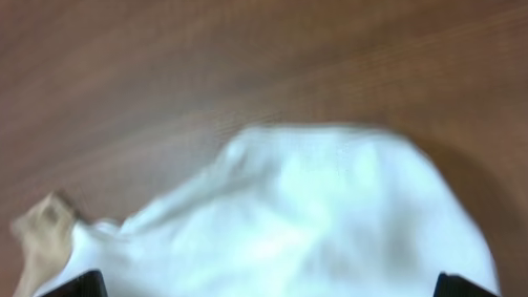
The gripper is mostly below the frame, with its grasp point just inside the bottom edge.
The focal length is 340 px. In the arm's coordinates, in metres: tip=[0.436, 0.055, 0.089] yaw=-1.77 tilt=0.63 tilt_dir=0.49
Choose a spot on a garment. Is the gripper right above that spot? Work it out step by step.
Garment: at (284, 258)
Going straight down, the gripper lands at: (355, 236)
Error right in the image ≈ -0.043 m
Error up in the image ≈ -0.016 m
Image right, in the arm's axes = (cos(yaw), sin(yaw)) = (cos(-1.77), sin(-1.77)) = (-0.198, -0.980)
Image up, in the arm's axes = (-sin(yaw), cos(yaw)) = (0.980, -0.198)
Move = error right × image right + error up × image up = -0.043 × (-0.198, -0.980) + (-0.016) × (0.980, -0.198) = (-0.007, 0.045) m
New position = tip + move = (0.436, 0.055) + (-0.007, 0.045) = (0.429, 0.100) m
Distance to move = √((-0.007)² + 0.045²) = 0.046 m
Lined up (within 0.02 m)? 0.046 ≥ 0.02, so no
